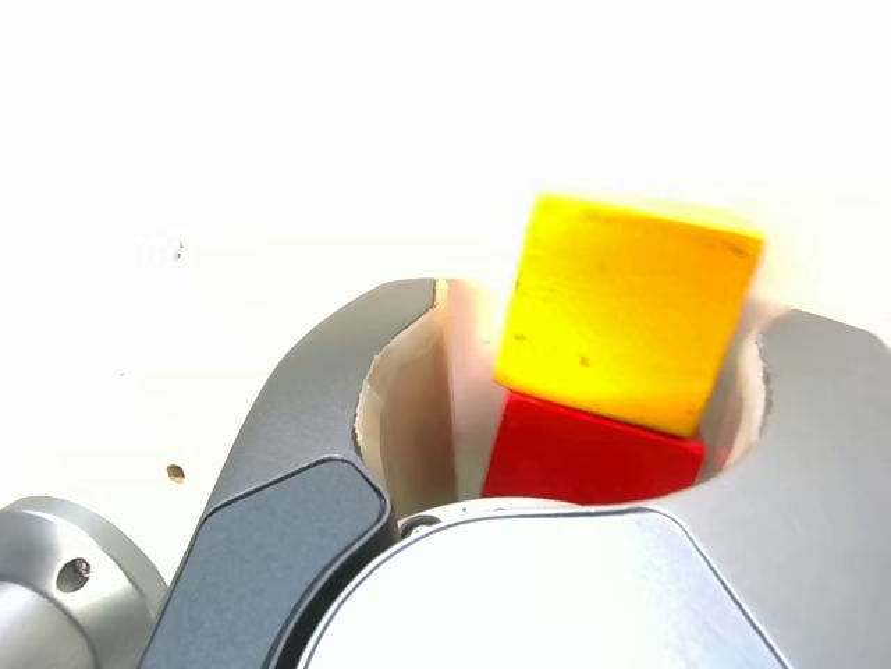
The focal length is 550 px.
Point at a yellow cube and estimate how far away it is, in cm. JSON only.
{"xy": [629, 293], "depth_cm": 9.9}
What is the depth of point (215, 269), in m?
0.17
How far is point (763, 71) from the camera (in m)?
0.12
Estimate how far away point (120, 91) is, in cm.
16.0
